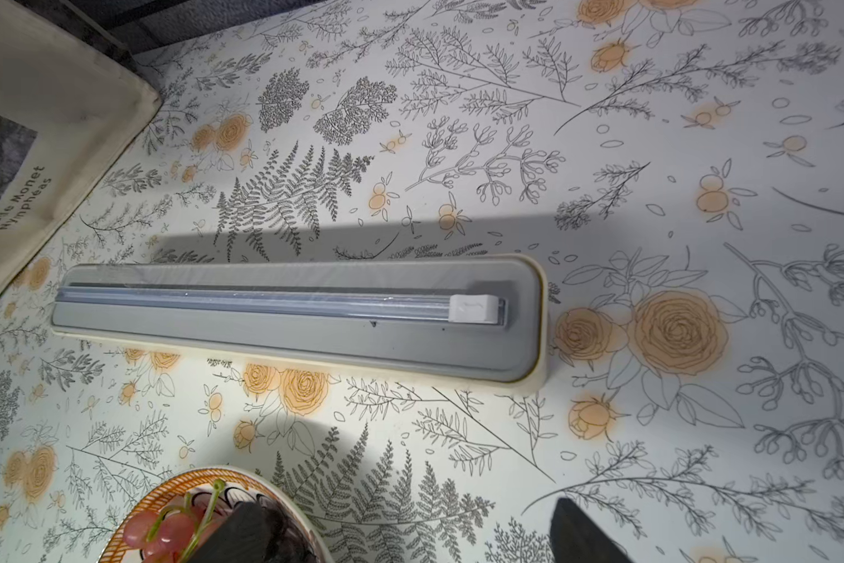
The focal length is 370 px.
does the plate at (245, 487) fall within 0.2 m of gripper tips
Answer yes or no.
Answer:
Yes
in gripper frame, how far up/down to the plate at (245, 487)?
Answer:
Down by 0.095 m
